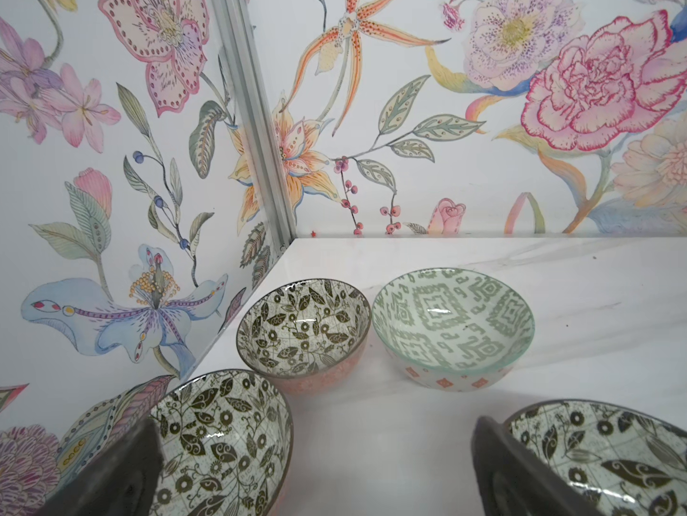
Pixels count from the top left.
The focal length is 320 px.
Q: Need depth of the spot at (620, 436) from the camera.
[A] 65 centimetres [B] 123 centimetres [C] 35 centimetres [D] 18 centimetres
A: D
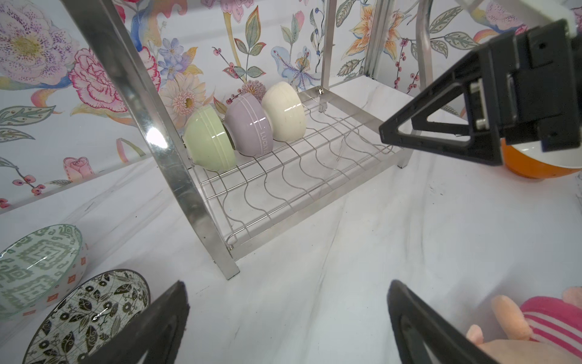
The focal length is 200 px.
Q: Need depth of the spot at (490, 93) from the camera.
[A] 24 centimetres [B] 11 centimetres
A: B
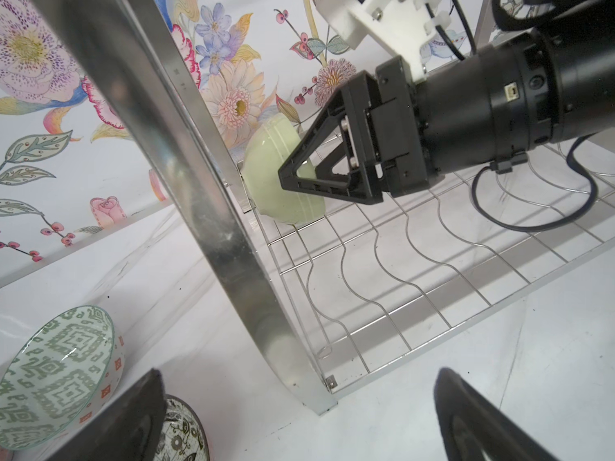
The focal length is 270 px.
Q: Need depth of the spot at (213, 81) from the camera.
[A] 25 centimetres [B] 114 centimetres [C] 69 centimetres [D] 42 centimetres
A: D
